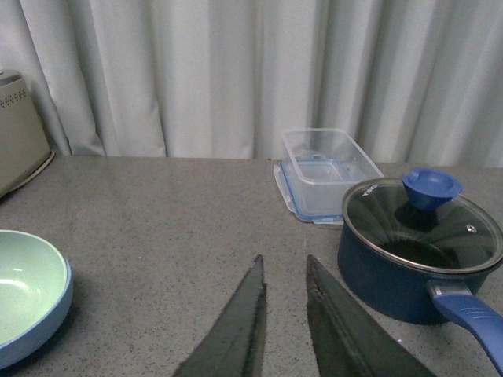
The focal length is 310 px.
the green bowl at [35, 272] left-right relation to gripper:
Left.
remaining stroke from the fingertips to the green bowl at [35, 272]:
0.194 m.
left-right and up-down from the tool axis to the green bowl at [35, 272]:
0.266 m left; 0.198 m down.
